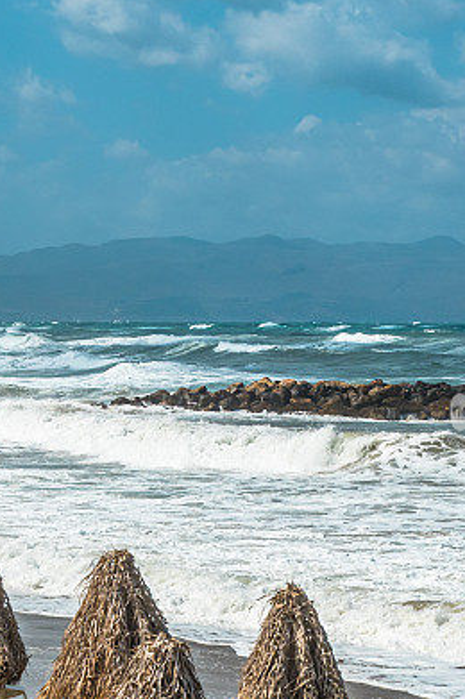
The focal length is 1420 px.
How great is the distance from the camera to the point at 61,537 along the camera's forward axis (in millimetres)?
20380

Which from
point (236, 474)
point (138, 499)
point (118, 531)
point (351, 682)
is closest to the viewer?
point (351, 682)

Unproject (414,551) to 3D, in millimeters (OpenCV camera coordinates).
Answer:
(2492, 2777, 19329)

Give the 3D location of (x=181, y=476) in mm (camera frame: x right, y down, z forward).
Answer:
(-1087, 2714, 30165)

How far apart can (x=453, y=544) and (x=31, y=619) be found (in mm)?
6907

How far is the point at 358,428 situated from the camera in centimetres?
4033

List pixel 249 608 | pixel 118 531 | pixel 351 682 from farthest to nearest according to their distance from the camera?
1. pixel 118 531
2. pixel 249 608
3. pixel 351 682

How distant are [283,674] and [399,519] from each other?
49.8ft

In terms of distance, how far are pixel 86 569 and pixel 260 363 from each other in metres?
52.5

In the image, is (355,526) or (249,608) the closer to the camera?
(249,608)

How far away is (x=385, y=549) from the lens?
19584 mm

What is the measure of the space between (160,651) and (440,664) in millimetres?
8312

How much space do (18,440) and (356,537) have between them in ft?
66.0

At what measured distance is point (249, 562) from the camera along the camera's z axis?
1841 cm

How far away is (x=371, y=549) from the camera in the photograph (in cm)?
1957

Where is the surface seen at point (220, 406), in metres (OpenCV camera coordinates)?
(-0.39, 1.93, 47.57)

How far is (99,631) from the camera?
939 cm

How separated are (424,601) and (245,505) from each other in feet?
30.8

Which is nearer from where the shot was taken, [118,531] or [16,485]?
[118,531]

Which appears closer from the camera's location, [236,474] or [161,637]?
[161,637]

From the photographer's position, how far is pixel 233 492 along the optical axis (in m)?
27.2

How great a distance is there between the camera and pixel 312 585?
16.7 meters

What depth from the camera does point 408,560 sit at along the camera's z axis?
18.5 metres
